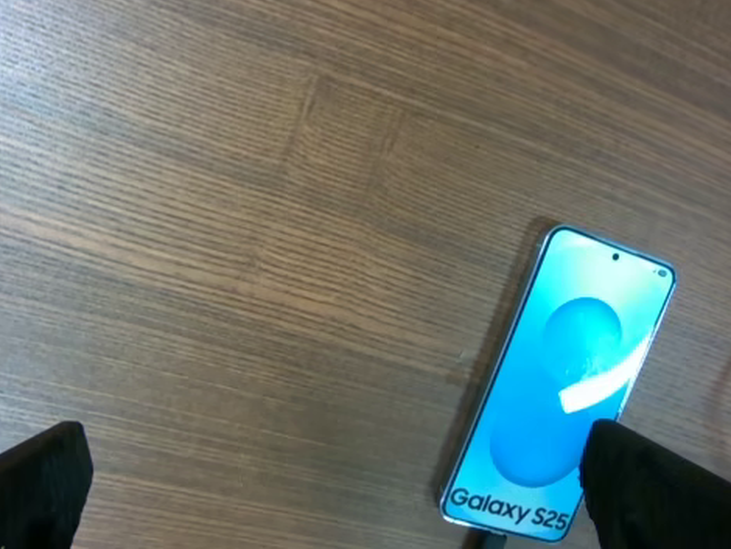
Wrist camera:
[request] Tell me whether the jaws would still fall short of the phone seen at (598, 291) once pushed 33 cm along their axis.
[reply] No.
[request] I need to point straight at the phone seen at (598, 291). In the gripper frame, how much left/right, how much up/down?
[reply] Right 0.120 m / down 0.038 m.
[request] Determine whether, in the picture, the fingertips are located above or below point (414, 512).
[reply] Above.
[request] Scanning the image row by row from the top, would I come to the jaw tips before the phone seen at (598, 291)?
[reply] No.
